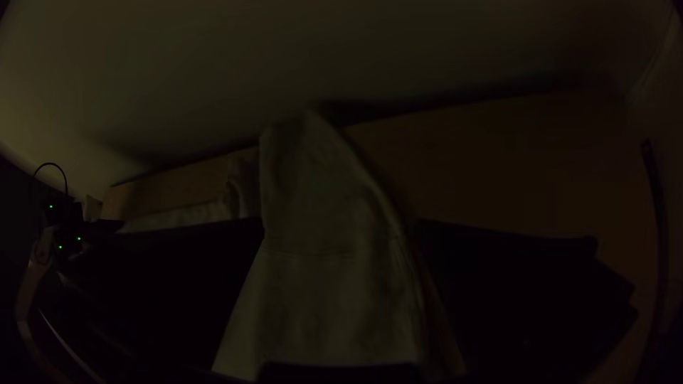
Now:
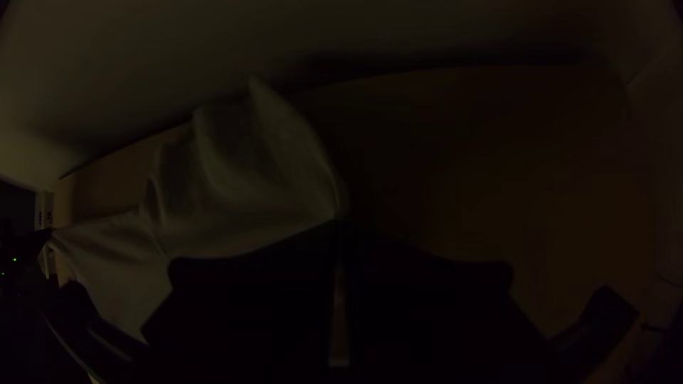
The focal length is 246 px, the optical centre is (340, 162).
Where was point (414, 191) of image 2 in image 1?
[448, 189]
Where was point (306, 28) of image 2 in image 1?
[372, 76]
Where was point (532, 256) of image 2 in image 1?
[537, 235]
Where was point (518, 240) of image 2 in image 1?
[524, 223]
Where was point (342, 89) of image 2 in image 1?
[397, 120]
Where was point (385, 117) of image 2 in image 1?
[428, 140]
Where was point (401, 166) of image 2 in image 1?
[439, 172]
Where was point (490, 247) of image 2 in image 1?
[503, 227]
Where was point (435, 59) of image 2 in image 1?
[463, 96]
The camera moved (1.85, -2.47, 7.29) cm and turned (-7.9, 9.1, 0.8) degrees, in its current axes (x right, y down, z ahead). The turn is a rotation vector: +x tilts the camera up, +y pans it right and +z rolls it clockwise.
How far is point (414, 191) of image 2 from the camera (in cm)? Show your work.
Match in image 1: (448, 189)
Lens distortion: too large to triangulate
Depth by eye ≈ 14.9 cm
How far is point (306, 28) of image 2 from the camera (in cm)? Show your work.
Match in image 1: (372, 76)
Lens distortion: too large to triangulate
Depth by eye ≈ 15.9 cm
